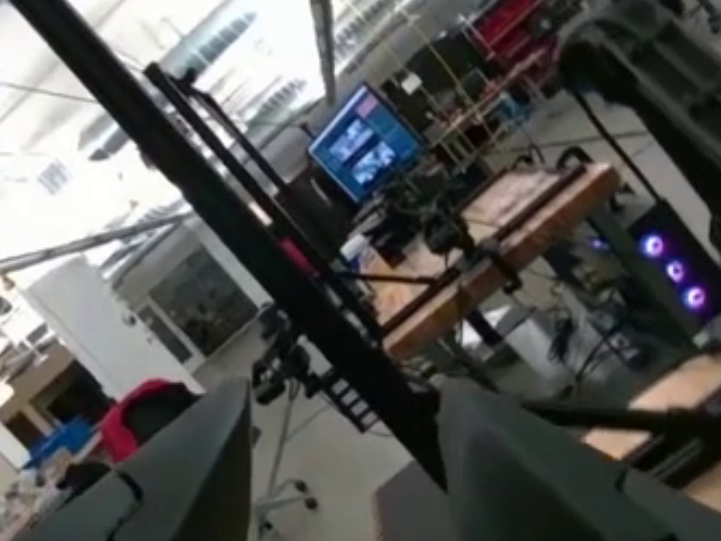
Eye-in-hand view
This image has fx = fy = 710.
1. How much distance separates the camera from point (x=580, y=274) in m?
3.04 m from the camera.
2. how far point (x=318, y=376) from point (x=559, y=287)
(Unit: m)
1.53 m
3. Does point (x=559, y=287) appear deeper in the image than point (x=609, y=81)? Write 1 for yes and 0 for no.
1
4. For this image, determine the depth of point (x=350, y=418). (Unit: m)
About 2.10 m.
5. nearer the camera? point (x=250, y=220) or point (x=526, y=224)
Point (x=250, y=220), I think.
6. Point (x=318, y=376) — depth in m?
I'd estimate 2.11 m.
